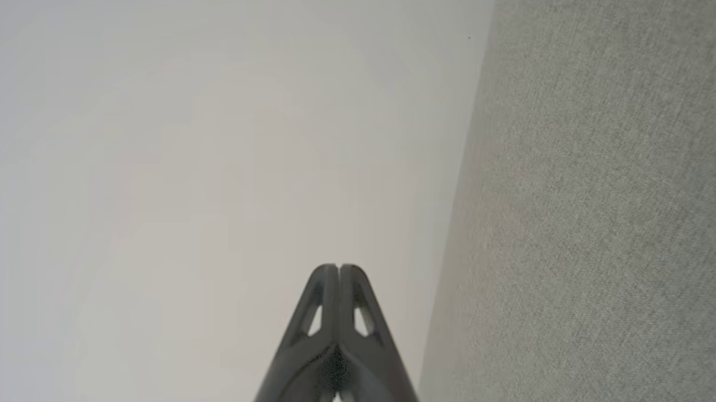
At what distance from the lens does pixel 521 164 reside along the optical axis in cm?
28.8

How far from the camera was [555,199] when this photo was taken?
0.249m

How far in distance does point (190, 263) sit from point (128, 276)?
0.098 metres

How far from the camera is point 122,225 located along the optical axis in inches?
25.24

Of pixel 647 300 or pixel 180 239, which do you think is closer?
pixel 647 300

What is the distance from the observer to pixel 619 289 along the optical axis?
19.9cm

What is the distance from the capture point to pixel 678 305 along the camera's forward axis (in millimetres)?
169

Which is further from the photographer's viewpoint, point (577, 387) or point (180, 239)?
point (180, 239)

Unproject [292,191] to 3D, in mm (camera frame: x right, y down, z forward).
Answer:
(-97, -13, 655)

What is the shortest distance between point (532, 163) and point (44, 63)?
57.2cm

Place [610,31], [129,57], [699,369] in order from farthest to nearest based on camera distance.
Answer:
[129,57]
[610,31]
[699,369]

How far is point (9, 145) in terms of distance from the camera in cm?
56.3

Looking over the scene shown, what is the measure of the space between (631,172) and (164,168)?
22.58 inches

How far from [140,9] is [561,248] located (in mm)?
527

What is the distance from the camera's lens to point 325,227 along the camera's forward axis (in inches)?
27.09

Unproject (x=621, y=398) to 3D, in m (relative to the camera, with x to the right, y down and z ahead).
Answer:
(0.113, 0.085, 0.197)

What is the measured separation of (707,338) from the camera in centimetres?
15.7

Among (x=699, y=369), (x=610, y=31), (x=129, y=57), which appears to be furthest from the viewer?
(x=129, y=57)

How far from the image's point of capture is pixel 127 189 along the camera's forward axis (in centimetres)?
61.7

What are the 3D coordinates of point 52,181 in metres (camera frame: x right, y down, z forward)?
(-0.423, -0.028, 0.593)

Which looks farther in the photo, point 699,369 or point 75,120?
point 75,120

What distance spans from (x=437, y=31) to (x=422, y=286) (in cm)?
39.7

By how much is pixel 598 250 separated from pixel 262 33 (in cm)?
47.5
